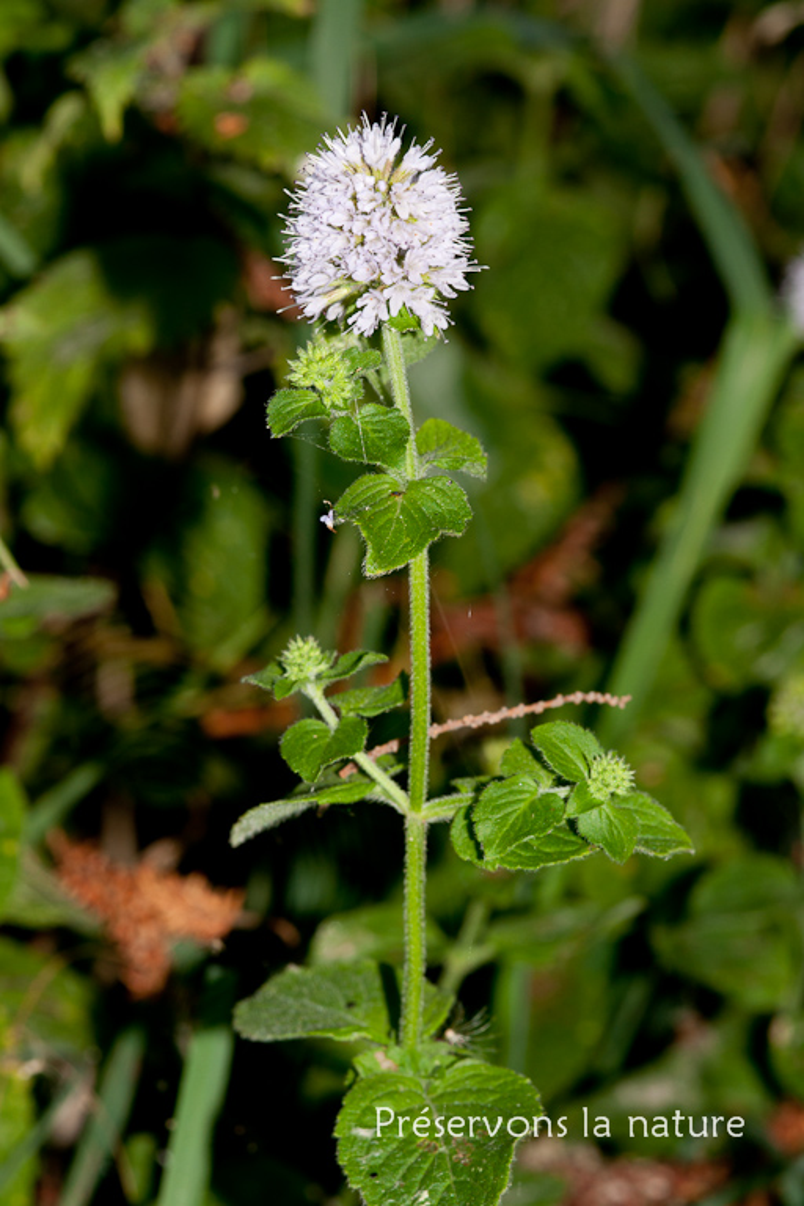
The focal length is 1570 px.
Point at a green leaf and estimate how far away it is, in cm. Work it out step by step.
Position in the image: (426, 1148)
Endpoints: (338, 1154), (540, 1110)
Apparent span = √((540 - 338)² + (1154 - 1110)²) = 207 px
Actual span ≈ 3.2 cm
Depth = focal length · actual span / apparent span = 1570 · 3.2 / 207 = 24.3 cm
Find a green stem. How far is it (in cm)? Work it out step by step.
Position in the image: (415, 732)
Endpoints: (390, 330), (415, 1040)
Apparent span = √((415 - 390)² + (1040 - 330)²) = 710 px
Actual span ≈ 11.2 cm
Depth = focal length · actual span / apparent span = 1570 · 11.2 / 710 = 24.8 cm
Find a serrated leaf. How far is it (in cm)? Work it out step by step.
Position in the image: (317, 1005)
Endpoints: (234, 1015), (385, 997)
Apparent span = √((385 - 234)² + (1015 - 997)²) = 152 px
Actual span ≈ 2.6 cm
Depth = focal length · actual span / apparent span = 1570 · 2.6 / 152 = 26.9 cm
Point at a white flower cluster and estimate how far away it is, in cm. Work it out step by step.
Position in the image: (376, 231)
Endpoints: (363, 115), (394, 314)
Apparent span = √((394 - 363)² + (314 - 115)²) = 201 px
Actual span ≈ 3.0 cm
Depth = focal length · actual span / apparent span = 1570 · 3.0 / 201 = 23.4 cm
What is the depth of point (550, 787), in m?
0.254
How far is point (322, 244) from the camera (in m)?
0.228
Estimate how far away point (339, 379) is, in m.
0.229
